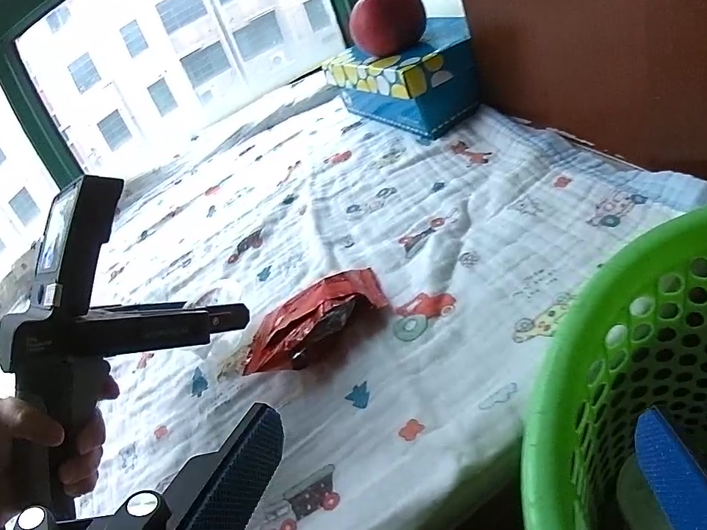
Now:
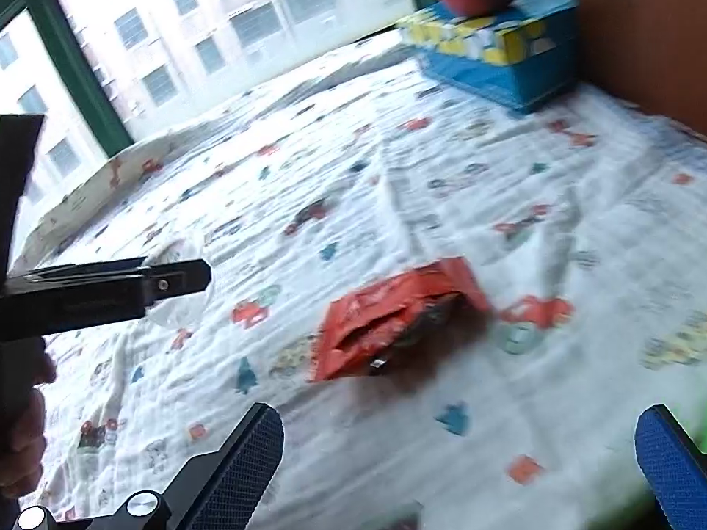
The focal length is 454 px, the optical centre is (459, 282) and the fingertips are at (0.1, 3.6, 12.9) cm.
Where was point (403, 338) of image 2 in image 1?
[315, 334]
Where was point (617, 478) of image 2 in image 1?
[487, 432]
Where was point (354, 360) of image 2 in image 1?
[277, 355]
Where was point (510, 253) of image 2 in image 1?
[409, 261]
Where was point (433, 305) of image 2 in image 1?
[338, 305]
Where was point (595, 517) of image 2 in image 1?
[469, 463]
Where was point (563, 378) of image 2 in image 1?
[445, 356]
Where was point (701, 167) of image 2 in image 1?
[582, 169]
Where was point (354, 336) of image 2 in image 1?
[278, 337]
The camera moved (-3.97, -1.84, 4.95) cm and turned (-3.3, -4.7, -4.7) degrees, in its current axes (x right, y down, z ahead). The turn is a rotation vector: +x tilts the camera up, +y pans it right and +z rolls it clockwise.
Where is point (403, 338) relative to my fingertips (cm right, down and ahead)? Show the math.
Same point in image 1: (315, 334)
Lens distortion: too large to triangulate
Estimated depth ≈ 22.6 cm
Right of the camera = (x − centre x) × depth / focal length = (403 − 459) × 22.6 / 454 = -2.8 cm
Down from the camera = (y − centre y) × depth / focal length = (338 − 282) × 22.6 / 454 = 2.8 cm
Offset = (right, down, depth) − fingertips = (-2.8, 2.8, 22.6) − (0.1, 3.6, 12.9) = (-2.9, -0.8, 9.7) cm
Is that point where the fingertips would close? no
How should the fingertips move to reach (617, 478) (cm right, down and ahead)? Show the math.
Same point in image 1: (487, 432)
Lens distortion: too large to triangulate
Estimated depth ≈ 16.7 cm
Right of the camera ≈ 6.5 cm
Down from the camera ≈ 8.1 cm
Offset = (right, down, depth) − fingertips = (6.5, 8.1, 16.7) − (0.1, 3.6, 12.9) = (6.4, 4.5, 3.8) cm
Is that point where the fingertips would close? no
